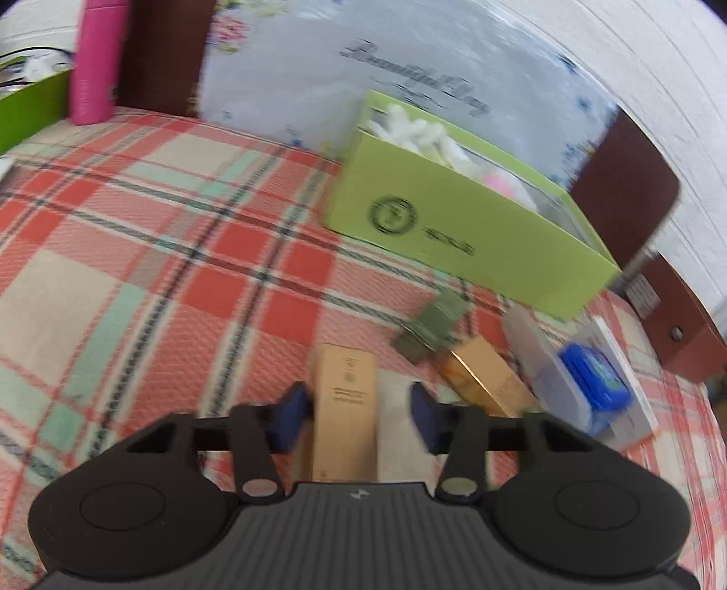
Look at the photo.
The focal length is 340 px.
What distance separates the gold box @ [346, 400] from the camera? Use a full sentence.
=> The distance between the camera and the gold box @ [346, 400] comes out to 5.5 in.
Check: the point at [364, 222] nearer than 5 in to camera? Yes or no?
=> No
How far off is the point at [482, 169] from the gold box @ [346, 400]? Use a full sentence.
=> Measured in 3D, the distance from the gold box @ [346, 400] to the point at [482, 169] is 10.9 in.
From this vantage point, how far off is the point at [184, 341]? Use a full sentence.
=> Seen from the camera, the point at [184, 341] lies at a depth of 6.4 in.
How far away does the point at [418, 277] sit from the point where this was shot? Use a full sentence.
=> The camera is separated from the point at [418, 277] by 10.5 in.
